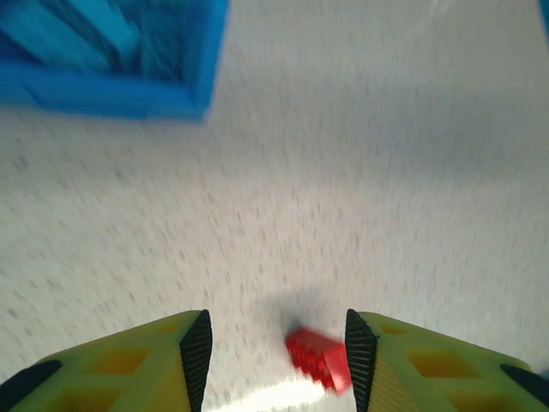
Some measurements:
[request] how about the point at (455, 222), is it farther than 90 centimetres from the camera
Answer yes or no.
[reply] No.
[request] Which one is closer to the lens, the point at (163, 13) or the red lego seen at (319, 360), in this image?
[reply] The red lego seen at (319, 360).
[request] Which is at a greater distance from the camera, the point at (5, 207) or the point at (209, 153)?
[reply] The point at (209, 153).
